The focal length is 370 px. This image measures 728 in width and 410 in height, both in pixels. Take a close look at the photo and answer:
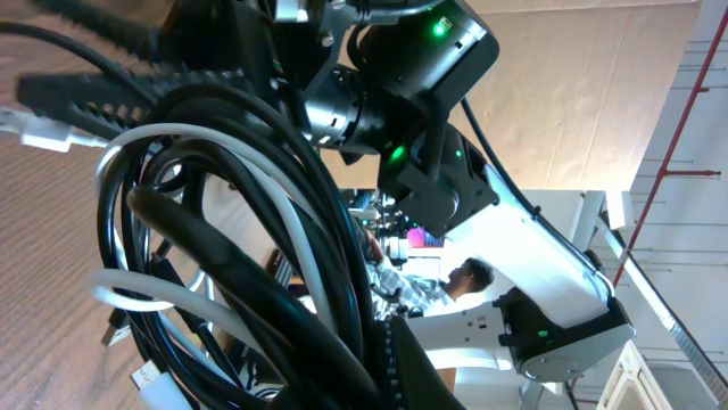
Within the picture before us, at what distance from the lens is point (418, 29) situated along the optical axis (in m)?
0.204

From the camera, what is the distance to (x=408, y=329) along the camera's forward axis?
0.272 feet

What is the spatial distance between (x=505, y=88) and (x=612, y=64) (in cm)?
21.5

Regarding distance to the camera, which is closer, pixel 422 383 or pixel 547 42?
pixel 422 383

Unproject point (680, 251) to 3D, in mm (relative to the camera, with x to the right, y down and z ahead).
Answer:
(2929, 424, 3410)

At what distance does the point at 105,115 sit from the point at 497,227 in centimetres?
25.7

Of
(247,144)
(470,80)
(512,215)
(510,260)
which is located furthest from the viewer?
(510,260)

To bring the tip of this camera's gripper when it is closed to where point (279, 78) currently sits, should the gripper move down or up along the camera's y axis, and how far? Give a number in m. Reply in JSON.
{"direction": "up", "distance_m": 0.096}

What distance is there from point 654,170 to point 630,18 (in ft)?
10.244

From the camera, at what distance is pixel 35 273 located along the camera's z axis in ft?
0.769

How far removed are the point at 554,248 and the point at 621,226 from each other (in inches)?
139.65

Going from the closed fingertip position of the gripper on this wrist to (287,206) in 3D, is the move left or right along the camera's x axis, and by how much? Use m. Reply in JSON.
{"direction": "left", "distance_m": 0.018}

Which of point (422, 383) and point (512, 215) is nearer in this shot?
point (422, 383)

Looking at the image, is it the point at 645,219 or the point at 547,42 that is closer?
the point at 547,42

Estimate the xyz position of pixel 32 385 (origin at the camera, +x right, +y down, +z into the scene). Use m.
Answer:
(-0.213, 0.114, 0.234)

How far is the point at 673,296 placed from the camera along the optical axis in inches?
141.94

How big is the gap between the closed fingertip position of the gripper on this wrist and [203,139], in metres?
0.066

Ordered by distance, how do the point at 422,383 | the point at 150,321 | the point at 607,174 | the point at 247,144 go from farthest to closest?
the point at 607,174, the point at 150,321, the point at 247,144, the point at 422,383

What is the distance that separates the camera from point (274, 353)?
0.238 ft

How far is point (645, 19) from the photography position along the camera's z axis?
0.718 metres

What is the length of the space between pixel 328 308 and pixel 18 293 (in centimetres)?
24.8

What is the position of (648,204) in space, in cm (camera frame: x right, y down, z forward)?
(253.1, -1.1, 328.1)

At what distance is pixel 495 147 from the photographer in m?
0.890

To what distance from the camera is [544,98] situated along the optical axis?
818mm

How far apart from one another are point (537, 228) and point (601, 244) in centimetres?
408.2

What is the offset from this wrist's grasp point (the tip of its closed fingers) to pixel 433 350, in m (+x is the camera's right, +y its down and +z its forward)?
(0.078, 0.132, 0.328)

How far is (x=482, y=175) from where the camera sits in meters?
0.276
